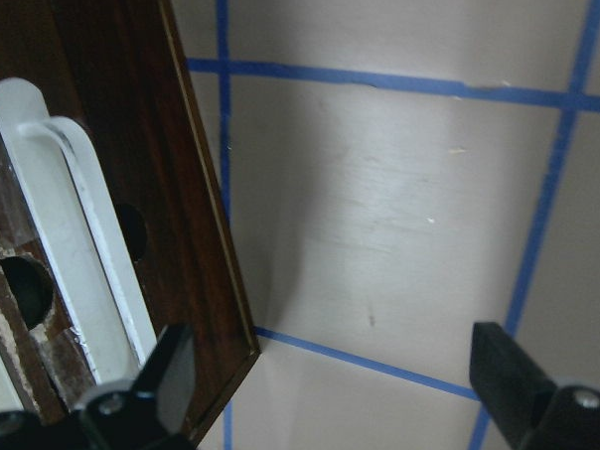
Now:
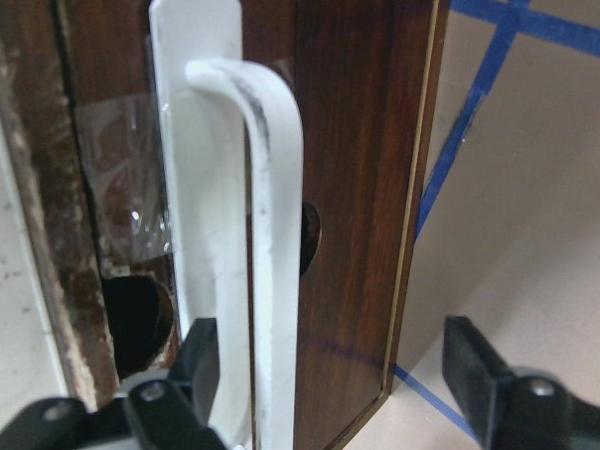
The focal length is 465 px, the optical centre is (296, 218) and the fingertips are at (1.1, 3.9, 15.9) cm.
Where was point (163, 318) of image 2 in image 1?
[46, 285]
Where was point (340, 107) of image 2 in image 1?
[129, 141]
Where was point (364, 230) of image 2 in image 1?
[182, 222]
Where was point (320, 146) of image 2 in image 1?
[124, 167]
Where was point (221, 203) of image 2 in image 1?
[62, 204]
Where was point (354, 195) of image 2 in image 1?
[163, 197]
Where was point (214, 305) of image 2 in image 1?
[78, 271]
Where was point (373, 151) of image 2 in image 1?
[167, 167]
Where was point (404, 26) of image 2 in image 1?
[160, 87]
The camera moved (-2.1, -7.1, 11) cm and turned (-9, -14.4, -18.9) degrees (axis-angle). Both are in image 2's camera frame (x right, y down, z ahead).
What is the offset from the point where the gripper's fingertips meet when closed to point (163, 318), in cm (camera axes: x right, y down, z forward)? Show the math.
Match in image 1: (46, 285)
Lens distortion: small
Without the rotation = (46, 285) rotated by (9, 14.4, 18.9) degrees = (183, 151)
Shift in y = 151 - 318 = -167 px
Pixels from centre = 151 - 218 = -67 px
Depth = (focal length × move down - pixels from centre × move ahead) / shift = (465 × (-7.1) - (-67) × 11) / (-167) = (-3301.5 - (-737)) / (-167) = -2564.5 / (-167) = 15.4 cm
Right of the camera = (x - centre x) × depth / focal length = (163 - 296) × 15.4 / 465 = -4.4 cm
Down from the camera = (y - centre y) × depth / focal length = (318 - 218) × 15.4 / 465 = 3.3 cm
From the fingertips = (right, down, depth) - fingertips = (-4.4, 3.3, 15.4) - (1.1, 3.9, 15.9) = (-5.5, -0.6, -0.5) cm
Between the fingers? no
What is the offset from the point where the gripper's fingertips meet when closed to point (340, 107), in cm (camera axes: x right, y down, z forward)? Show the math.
Match in image 1: (129, 141)
Lens distortion: small
Without the rotation = (129, 141) rotated by (9, 14.4, 18.9) degrees = (291, 38)
Shift in y = 38 - 107 = -69 px
Pixels from centre = 38 - 218 = -180 px
Depth = (focal length × move down - pixels from centre × move ahead) / shift = (465 × (-7.1) - (-180) × 11) / (-69) = (-3301.5 - (-1980)) / (-69) = -1321.5 / (-69) = 19.2 cm
Right of the camera = (x - centre x) × depth / focal length = (340 - 296) × 19.2 / 465 = 1.8 cm
Down from the camera = (y - centre y) × depth / focal length = (107 - 218) × 19.2 / 465 = -4.6 cm
From the fingertips = (right, down, depth) - fingertips = (1.8, -4.6, 19.2) - (1.1, 3.9, 15.9) = (0.7, -8.5, 3.3) cm
Between the fingers? no
